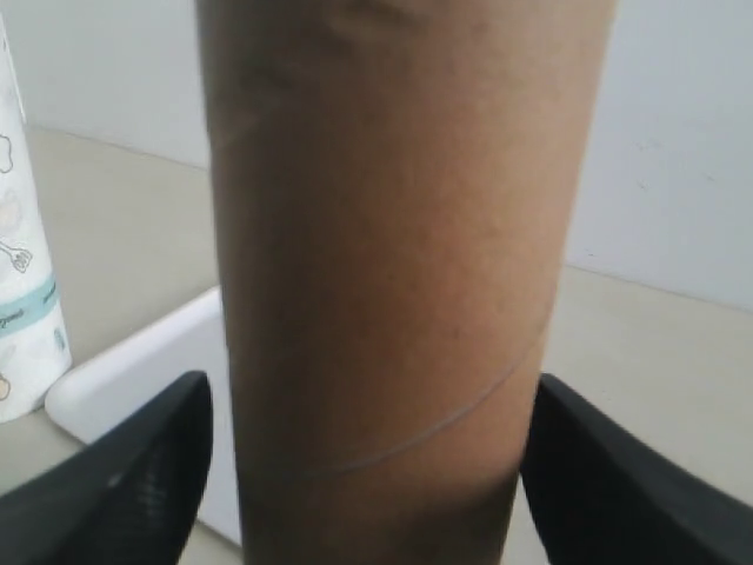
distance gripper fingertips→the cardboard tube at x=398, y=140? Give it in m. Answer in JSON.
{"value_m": 0.076}

